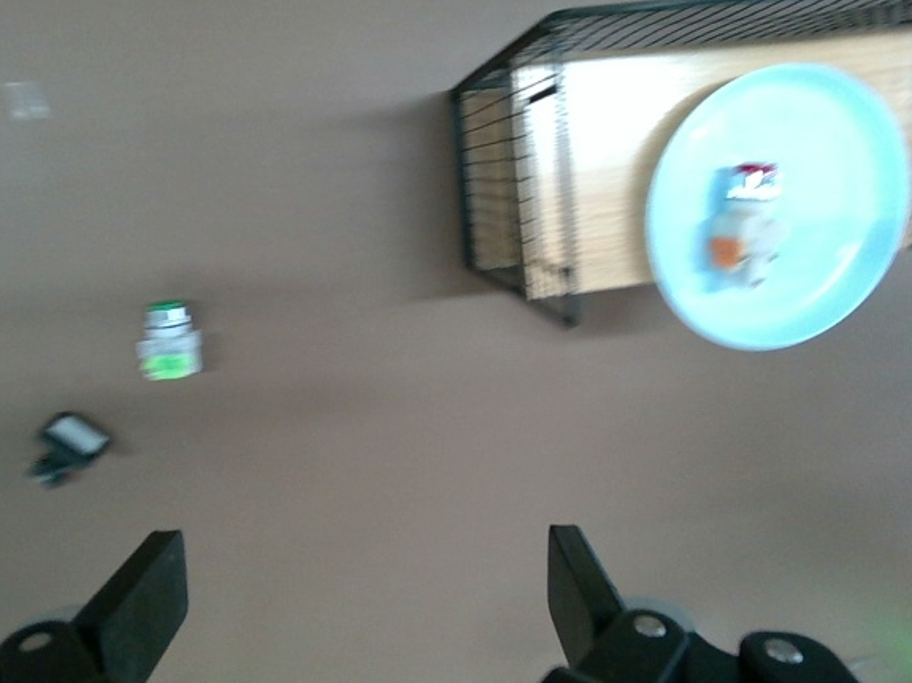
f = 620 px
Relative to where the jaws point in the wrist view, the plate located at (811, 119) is 6.6 inches up.
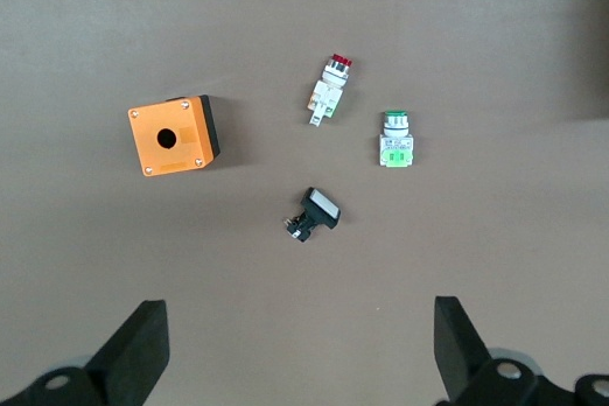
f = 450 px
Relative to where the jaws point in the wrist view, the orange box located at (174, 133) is 1.5 inches up.
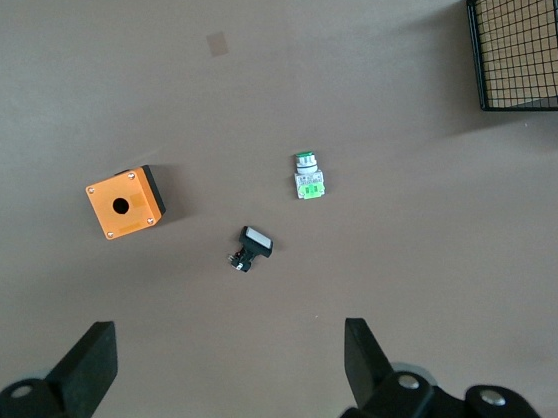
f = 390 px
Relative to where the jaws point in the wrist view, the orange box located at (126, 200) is 0.3 inches up.
